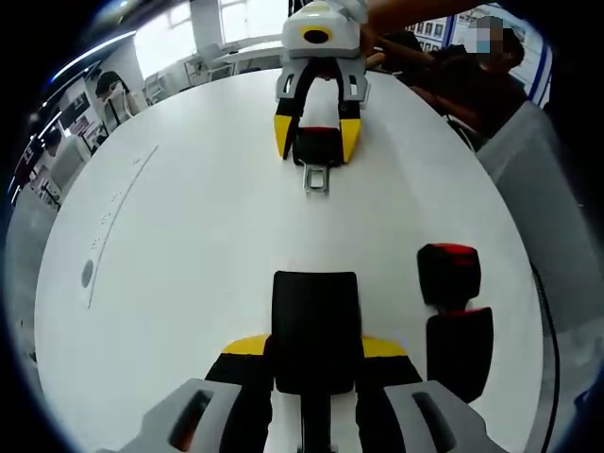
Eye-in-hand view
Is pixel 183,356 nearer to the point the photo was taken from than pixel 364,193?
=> yes
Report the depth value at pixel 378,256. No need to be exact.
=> Its depth is about 15 centimetres.
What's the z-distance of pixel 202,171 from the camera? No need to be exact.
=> The camera is 20 centimetres from pixel 202,171.
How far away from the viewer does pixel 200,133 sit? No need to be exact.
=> I'd say 25 centimetres.
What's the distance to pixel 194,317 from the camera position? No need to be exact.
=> About 13 centimetres from the camera.
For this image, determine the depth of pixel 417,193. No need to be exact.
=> 18 centimetres from the camera.
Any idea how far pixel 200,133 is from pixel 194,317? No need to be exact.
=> They're about 28 centimetres apart.
